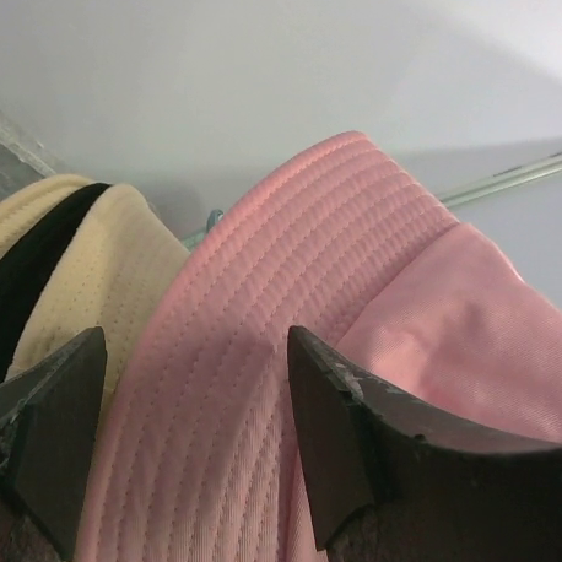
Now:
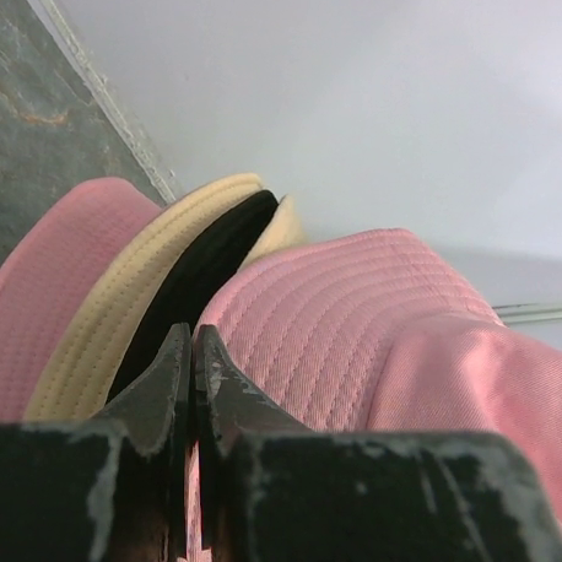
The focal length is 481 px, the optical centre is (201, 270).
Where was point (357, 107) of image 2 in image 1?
[220, 35]
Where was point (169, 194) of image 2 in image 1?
[45, 167]
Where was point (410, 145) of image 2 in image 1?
[286, 65]
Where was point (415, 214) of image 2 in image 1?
[308, 134]
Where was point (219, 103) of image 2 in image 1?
[66, 58]
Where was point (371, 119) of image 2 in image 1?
[238, 45]
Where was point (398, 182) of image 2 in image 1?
[283, 106]
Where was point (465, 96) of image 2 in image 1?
[330, 3]
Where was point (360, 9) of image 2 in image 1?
out of view
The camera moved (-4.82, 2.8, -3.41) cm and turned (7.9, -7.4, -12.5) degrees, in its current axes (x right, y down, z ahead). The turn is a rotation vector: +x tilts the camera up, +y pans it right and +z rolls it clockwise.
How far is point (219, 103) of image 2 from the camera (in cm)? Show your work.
In image 1: (66, 58)
Lens distortion: small
Corrected for the turn = (66, 58) rotated by (-7.9, 7.4, 12.5) degrees = (174, 121)
Disparity in x = 174 - 219 = -45 px
Pixels from centre = 174 - 201 = -27 px
Depth = (focal length * move right - pixels from centre * move ahead) / disparity = (481 * (-4.82) - (-27) * (-3.41)) / (-45) = (-2318.42 - 92.07) / (-45) = -2410.49 / (-45) = 53.6 cm
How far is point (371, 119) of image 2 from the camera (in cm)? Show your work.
In image 1: (238, 45)
Lens distortion: small
Corrected for the turn = (238, 45) rotated by (-7.9, 7.4, 12.5) degrees = (337, 136)
Disparity in x = 337 - 371 = -34 px
Pixels from centre = 337 - 201 = 136 px
Depth = (focal length * move right - pixels from centre * move ahead) / disparity = (481 * (-4.82) - 136 * (-3.41)) / (-34) = (-2318.42 - (-463.76)) / (-34) = -1854.66 / (-34) = 54.5 cm
